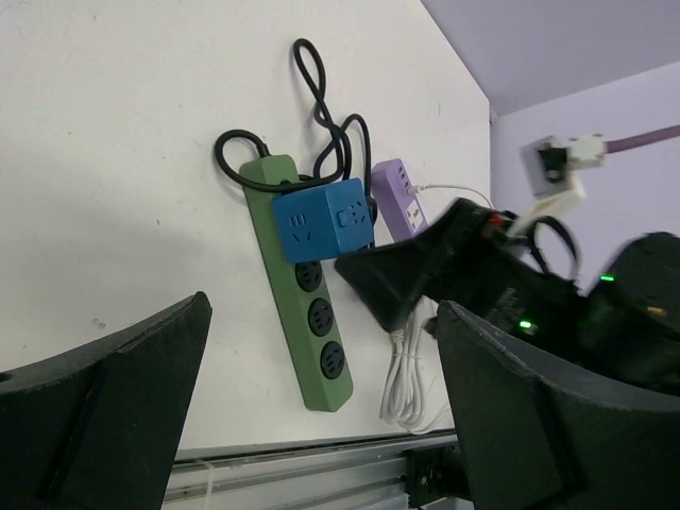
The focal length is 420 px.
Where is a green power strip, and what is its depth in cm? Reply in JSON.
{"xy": [324, 379], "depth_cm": 39.4}
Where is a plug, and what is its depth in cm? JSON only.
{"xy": [324, 223], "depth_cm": 33.0}
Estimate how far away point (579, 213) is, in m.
0.843
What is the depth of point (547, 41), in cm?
77.3
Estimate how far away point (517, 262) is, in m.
0.271
